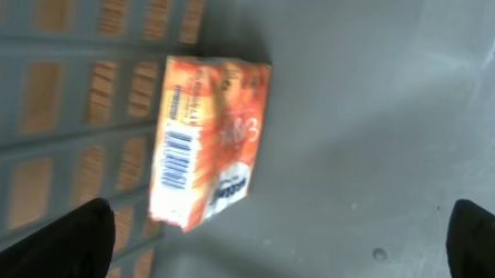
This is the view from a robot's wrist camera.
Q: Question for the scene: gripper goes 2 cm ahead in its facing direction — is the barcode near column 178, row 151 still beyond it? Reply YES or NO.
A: YES
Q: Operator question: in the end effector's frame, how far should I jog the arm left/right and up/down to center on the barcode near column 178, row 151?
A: Shift 4.1 cm to the left and 2.0 cm down.
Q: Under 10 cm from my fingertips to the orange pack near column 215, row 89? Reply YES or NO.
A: YES
